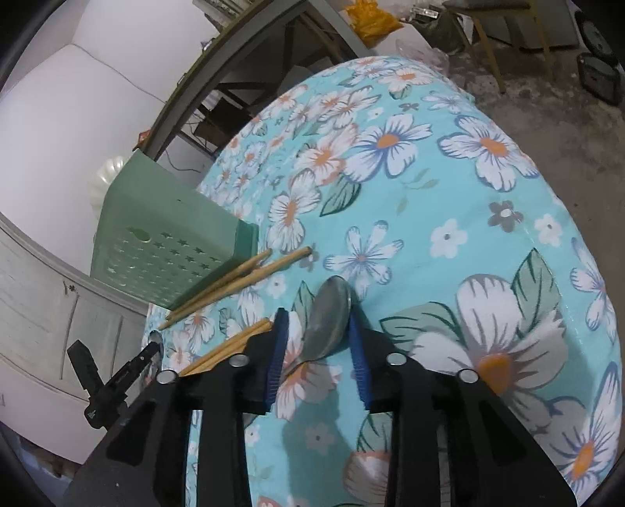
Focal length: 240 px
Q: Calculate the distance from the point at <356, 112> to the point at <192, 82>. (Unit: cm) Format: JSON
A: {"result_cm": 58.6}
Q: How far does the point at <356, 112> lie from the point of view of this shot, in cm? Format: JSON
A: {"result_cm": 19.4}
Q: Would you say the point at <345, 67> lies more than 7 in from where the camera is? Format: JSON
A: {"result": true}
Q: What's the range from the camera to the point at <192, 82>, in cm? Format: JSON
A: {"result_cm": 46.5}
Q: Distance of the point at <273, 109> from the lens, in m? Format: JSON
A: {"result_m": 0.338}
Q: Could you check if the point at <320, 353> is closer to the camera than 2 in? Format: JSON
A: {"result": false}
